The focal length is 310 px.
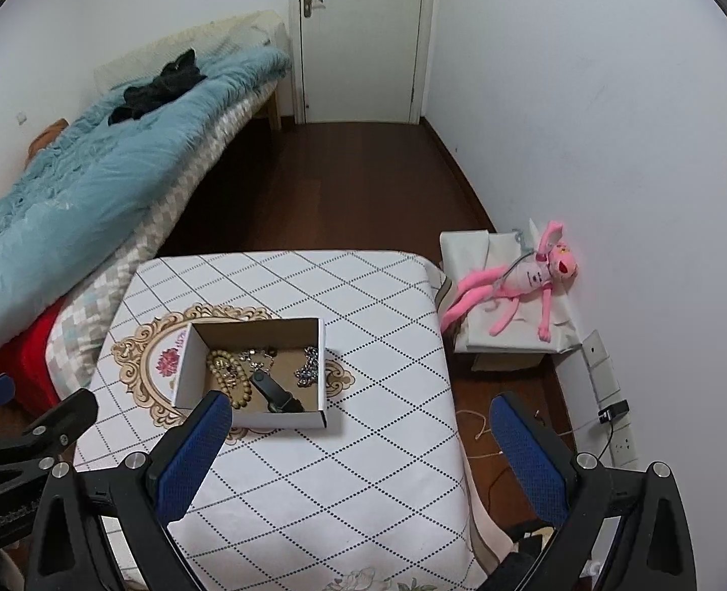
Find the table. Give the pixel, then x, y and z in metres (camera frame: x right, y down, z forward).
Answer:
(312, 492), at (-0.059, 0.230, 0.309)

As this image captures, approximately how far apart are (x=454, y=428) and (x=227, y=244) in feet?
3.835

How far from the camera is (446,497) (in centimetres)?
30.5

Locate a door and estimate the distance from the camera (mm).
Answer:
[362, 38], 1565 mm

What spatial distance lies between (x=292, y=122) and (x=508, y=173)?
1.716 meters

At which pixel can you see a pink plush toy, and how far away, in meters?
(524,280), 0.786 meters

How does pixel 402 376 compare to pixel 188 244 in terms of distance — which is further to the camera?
pixel 188 244

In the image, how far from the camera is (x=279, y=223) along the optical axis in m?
1.311

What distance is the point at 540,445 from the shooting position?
0.232ft

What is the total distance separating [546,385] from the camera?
830 millimetres

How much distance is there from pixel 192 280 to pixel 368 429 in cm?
39.7

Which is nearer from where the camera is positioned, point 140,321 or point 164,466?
point 164,466

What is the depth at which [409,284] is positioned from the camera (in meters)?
0.512

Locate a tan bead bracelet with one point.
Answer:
(234, 373)

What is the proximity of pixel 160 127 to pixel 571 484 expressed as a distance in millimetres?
1085

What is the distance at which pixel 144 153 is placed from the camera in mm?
579

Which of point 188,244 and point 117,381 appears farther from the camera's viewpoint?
point 188,244

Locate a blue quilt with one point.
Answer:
(85, 179)

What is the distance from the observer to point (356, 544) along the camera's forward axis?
0.271 meters

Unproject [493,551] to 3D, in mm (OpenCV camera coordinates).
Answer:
(171, 331, 276)

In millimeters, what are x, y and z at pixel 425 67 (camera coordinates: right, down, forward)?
(441, -1626, 1749)

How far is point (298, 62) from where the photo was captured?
5.501 feet

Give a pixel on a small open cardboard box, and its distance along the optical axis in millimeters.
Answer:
[188,366], 346 millimeters
